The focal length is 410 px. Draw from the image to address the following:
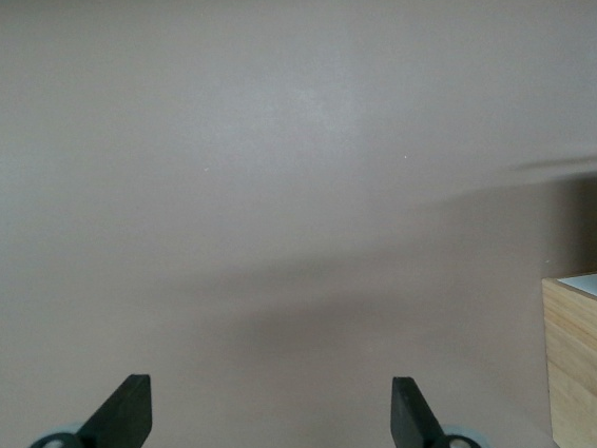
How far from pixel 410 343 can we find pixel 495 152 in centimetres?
29.6

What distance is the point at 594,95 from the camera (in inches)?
21.96

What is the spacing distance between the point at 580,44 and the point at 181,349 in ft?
2.27

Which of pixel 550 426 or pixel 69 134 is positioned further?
pixel 550 426

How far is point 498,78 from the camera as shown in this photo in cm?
55.2

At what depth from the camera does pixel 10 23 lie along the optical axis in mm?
536

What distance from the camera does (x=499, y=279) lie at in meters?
0.59

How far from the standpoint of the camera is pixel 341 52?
545 millimetres

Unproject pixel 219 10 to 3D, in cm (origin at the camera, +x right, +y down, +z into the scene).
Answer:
(-10.3, -28.1, 53.8)

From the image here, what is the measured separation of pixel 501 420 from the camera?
60.7 cm

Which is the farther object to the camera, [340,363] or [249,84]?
[340,363]

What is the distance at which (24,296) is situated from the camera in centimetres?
57.3

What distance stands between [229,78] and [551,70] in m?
0.43

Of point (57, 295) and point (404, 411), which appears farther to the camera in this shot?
point (57, 295)

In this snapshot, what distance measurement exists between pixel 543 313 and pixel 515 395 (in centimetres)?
13.1

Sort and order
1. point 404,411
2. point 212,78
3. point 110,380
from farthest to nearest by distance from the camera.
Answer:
point 110,380 > point 212,78 > point 404,411

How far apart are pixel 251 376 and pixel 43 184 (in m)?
0.40

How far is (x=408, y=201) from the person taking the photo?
1.869ft

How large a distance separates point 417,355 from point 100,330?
0.46m

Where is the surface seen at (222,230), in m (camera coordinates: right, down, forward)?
(-0.106, 0.009, 0.568)

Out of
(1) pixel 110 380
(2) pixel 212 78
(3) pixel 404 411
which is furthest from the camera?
(1) pixel 110 380

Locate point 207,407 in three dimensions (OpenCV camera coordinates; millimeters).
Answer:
(-135, 272, 599)

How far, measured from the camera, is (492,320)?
23.43 inches
